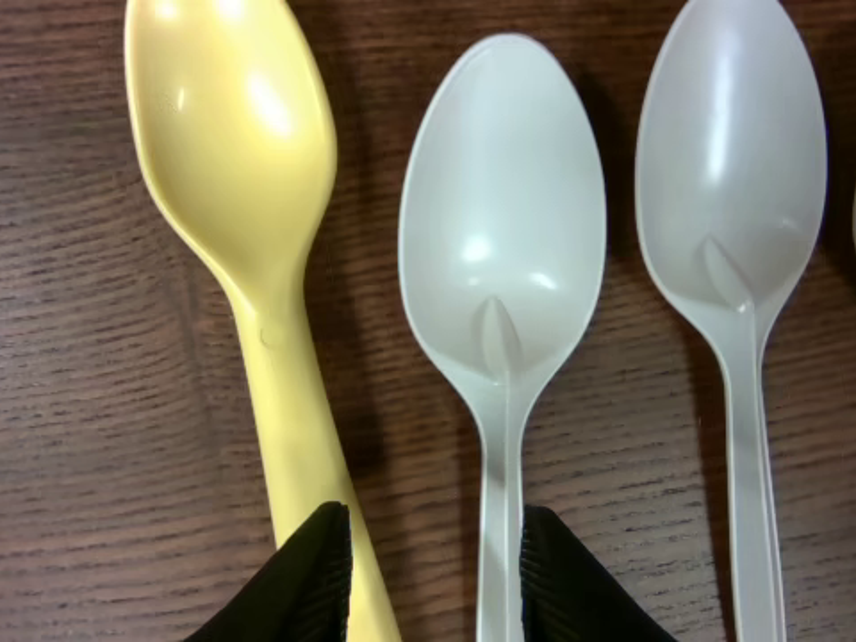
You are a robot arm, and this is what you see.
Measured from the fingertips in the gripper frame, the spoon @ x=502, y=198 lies 12mm to the right, 48mm up and 29mm forward.
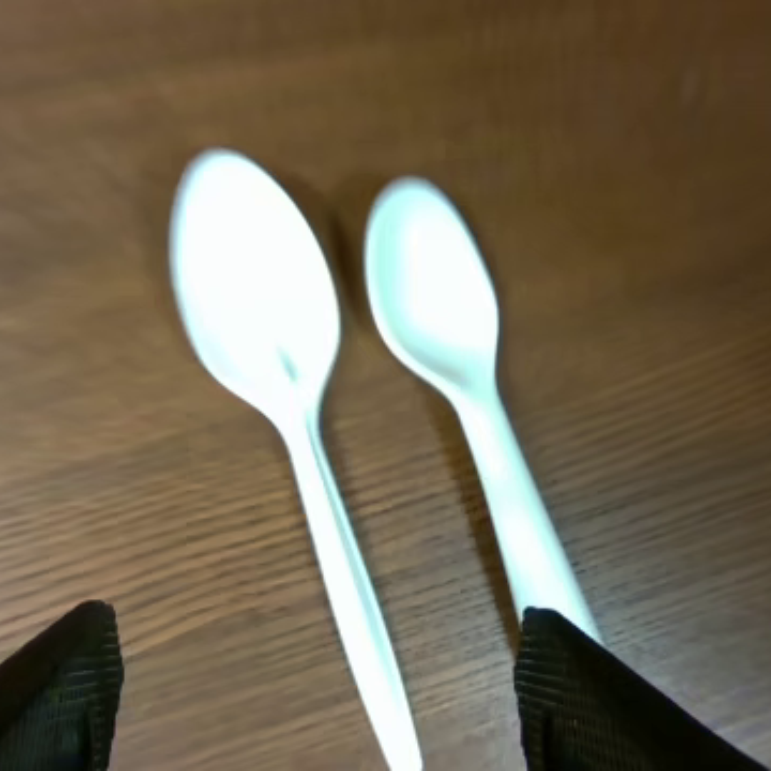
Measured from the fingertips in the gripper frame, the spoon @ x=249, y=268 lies 17mm to the left, 27mm up and 92mm forward.
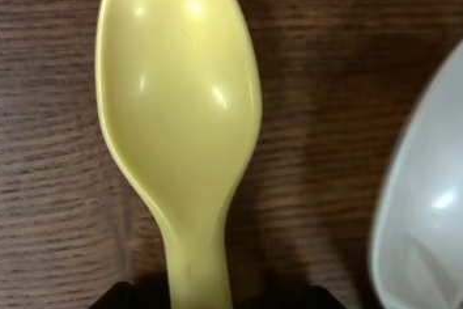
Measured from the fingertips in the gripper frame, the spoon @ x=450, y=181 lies 49mm to the right, 27mm up and 7mm forward.
